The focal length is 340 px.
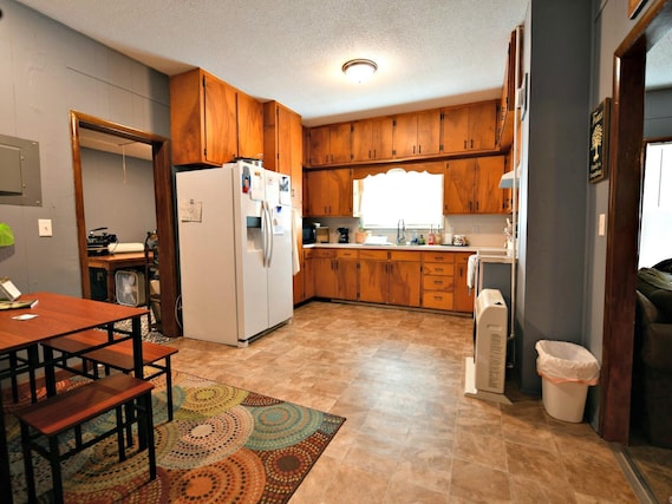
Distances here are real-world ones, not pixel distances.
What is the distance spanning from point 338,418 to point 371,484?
54 centimetres

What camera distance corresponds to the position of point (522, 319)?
2438 mm

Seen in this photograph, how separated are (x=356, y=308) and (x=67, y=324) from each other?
3.61m

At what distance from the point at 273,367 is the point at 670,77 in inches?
190

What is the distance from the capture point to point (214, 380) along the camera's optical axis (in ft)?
8.61

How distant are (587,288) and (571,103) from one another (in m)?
1.19

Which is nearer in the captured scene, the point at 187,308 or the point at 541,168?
the point at 541,168

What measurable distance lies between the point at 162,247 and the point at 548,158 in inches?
140

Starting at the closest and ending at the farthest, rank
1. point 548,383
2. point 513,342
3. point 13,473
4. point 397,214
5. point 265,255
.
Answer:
point 13,473 → point 548,383 → point 513,342 → point 265,255 → point 397,214

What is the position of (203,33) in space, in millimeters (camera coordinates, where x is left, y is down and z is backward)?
(1076, -1773, -2743)

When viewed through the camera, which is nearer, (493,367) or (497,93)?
(493,367)

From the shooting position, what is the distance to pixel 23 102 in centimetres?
240

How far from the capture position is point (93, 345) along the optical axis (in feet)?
6.76

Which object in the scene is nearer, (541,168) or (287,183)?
(541,168)

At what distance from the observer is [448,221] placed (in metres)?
4.94

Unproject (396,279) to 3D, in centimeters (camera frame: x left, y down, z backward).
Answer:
(-82, 37, -467)

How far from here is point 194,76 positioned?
3.37m

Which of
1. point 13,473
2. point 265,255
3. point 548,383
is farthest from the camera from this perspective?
point 265,255

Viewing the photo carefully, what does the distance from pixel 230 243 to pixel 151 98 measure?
64.6 inches

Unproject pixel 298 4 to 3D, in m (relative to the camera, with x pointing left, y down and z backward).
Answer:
(0.27, -1.76, -2.41)

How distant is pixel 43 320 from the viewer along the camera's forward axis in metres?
1.66

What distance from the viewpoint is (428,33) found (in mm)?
2785

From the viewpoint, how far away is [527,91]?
92.0 inches
